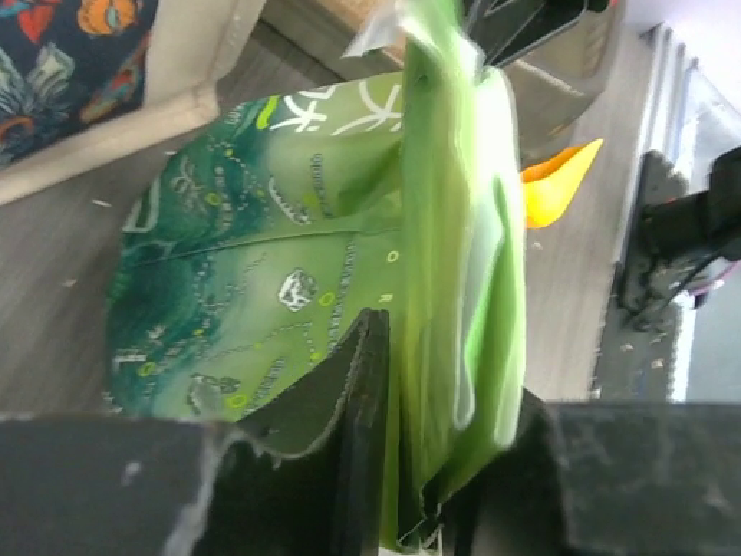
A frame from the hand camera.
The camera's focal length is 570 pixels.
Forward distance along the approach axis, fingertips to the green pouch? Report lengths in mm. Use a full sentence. The forward distance from the fingertips along the gripper's pointing direction to the green pouch is 58 mm.
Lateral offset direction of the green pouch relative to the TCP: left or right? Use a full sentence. With respect to the fingers, the green pouch is located on the left.
